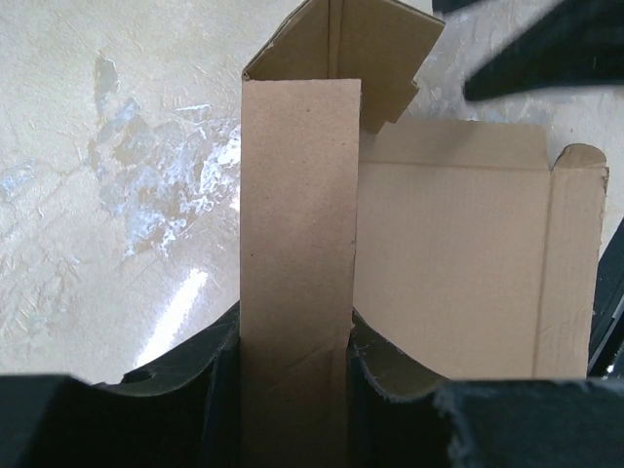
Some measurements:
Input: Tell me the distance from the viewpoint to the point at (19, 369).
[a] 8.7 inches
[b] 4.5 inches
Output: a
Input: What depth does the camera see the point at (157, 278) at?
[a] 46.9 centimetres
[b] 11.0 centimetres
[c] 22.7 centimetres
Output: c
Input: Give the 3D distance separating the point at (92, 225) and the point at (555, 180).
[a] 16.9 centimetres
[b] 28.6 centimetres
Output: b
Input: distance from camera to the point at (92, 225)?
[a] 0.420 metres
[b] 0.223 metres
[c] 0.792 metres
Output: b
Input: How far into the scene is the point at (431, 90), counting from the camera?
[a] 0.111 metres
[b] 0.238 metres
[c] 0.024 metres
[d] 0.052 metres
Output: b
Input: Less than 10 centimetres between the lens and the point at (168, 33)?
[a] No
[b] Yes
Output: a
